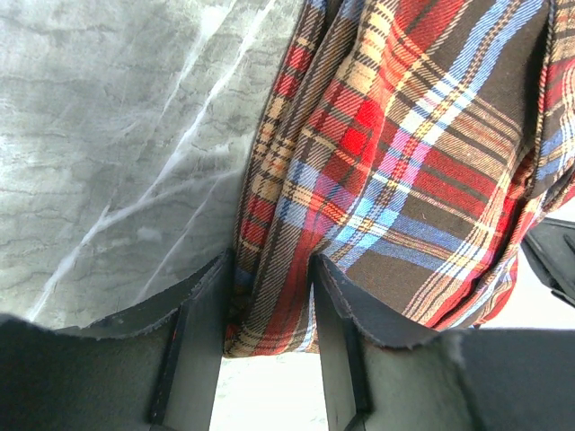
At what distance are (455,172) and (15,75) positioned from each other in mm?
164

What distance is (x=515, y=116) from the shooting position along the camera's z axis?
0.17 meters

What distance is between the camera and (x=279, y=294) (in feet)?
0.44

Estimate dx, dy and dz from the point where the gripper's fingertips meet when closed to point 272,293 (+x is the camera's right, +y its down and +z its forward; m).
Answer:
(0.001, 0.011, -0.015)

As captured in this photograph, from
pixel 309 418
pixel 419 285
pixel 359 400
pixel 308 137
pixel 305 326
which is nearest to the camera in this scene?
pixel 359 400

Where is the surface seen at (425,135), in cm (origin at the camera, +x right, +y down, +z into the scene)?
(6.0, -3.6, 15.1)

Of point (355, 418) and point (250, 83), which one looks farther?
point (250, 83)

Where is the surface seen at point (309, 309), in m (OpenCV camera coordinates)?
(0.010, 0.039, 0.149)

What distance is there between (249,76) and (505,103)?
124 mm

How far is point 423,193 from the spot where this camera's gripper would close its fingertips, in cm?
7.4

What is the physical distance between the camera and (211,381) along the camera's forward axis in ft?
0.37

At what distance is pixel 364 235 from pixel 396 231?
0.02m

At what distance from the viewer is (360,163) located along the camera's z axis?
126 millimetres

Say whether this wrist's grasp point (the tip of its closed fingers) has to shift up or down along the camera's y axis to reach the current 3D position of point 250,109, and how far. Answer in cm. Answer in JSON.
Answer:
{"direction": "up", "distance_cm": 5.7}

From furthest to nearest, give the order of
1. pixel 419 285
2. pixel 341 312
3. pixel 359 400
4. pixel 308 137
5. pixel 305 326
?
pixel 419 285
pixel 305 326
pixel 308 137
pixel 341 312
pixel 359 400

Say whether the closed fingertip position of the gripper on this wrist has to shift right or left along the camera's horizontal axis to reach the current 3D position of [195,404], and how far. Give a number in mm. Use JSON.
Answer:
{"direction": "left", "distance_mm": 18}

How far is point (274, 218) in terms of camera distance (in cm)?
12.8

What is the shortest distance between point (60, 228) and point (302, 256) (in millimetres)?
81

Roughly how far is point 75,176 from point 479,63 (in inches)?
6.41

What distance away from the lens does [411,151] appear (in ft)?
0.49

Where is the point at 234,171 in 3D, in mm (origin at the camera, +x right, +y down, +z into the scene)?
(-20, -18, 135)

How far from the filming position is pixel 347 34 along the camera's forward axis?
4.59 inches

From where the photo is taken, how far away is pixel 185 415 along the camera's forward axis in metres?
0.09

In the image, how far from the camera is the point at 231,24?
0.11 m

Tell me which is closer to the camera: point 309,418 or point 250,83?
point 250,83

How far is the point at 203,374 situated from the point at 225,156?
0.07 metres

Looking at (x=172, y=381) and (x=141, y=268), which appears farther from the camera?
(x=141, y=268)
